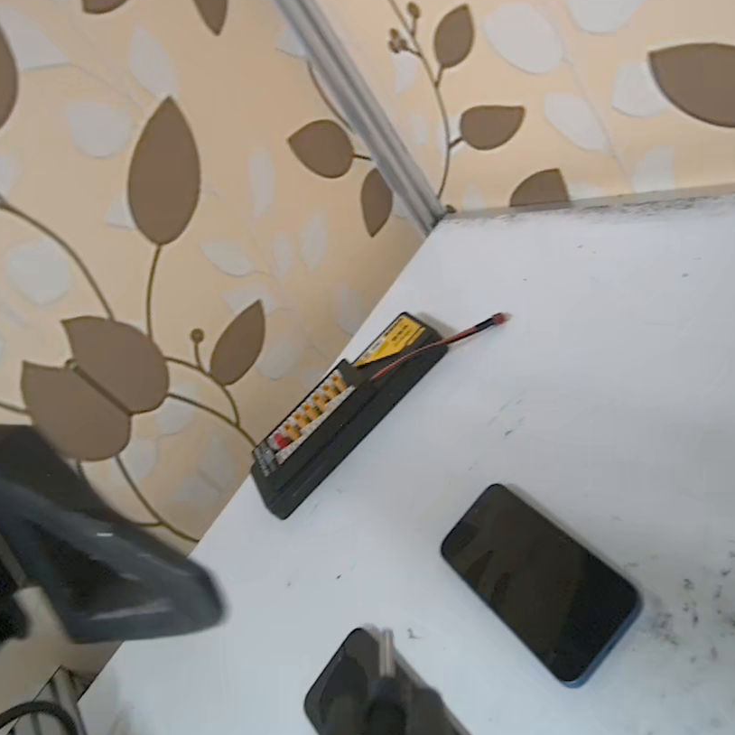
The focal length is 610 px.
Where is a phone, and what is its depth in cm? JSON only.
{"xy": [558, 595], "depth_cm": 39.7}
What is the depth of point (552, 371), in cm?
53.8
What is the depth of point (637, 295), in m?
0.535
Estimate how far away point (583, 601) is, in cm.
38.3
